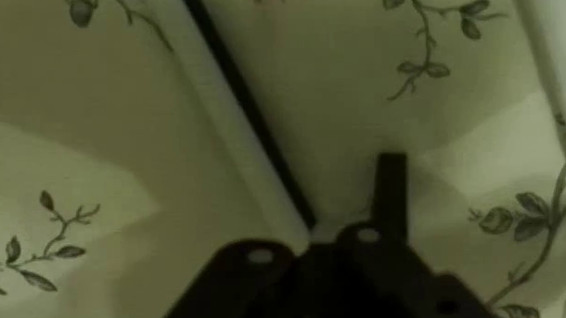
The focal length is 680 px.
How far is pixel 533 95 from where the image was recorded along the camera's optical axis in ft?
0.500

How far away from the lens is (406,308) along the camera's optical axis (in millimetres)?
94

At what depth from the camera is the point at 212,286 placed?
111 mm

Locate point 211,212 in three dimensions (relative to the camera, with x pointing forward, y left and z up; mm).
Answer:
(170, 16, -13)

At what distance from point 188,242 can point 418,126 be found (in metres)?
0.062

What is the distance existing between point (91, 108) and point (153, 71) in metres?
0.017

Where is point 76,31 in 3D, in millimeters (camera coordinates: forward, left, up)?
(157, 44, 28)

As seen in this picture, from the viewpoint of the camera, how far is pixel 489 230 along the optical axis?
168mm

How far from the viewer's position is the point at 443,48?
0.149 metres

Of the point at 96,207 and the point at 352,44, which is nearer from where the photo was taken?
the point at 352,44

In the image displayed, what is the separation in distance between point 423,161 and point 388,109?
0.016 metres

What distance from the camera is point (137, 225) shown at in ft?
0.567

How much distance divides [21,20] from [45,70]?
0.012m

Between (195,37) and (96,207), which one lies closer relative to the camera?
(195,37)

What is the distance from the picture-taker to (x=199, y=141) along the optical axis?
0.163m

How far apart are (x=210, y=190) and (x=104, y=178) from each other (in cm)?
2.4

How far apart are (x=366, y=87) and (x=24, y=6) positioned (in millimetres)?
76

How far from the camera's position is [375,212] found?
5.33 inches

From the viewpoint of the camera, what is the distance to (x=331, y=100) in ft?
0.515

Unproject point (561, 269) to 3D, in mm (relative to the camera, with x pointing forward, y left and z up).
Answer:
(171, -73, -29)
